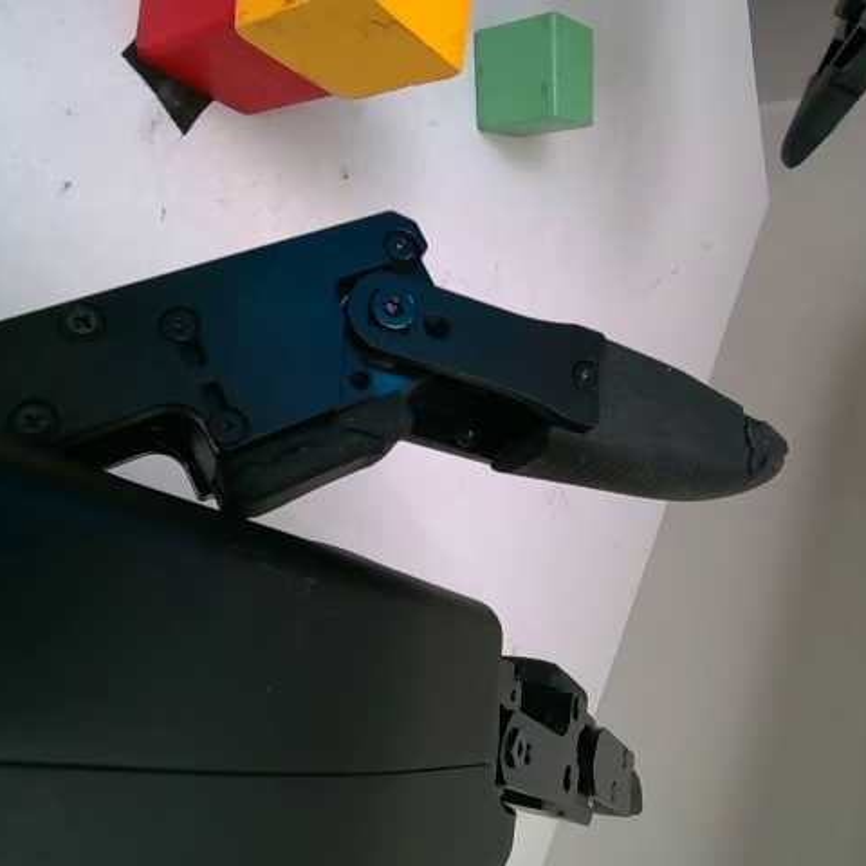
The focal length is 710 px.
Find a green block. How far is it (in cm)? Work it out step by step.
Position in the image: (536, 62)
Edge pixels: (476, 77), (592, 72)
Span in the image = sqrt((592 - 476)**2 + (77 - 72)**2) = 116 px
True span ~ 6.1 cm
Distance from the camera = focal length * true span / span in the image = 710 * 6.1 / 116 = 37.3 cm
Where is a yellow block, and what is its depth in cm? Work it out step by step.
Position in the image: (359, 49)
Edge pixels: (260, 49), (464, 49)
Span in the image = 464 - 260 = 204 px
True span ~ 5.8 cm
Distance from the camera = focal length * true span / span in the image = 710 * 5.8 / 204 = 20.2 cm
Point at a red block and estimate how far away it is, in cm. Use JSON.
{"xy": [186, 36], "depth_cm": 21.0}
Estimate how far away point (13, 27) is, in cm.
19.4
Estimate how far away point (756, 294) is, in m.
1.138
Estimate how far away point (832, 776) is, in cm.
78.4
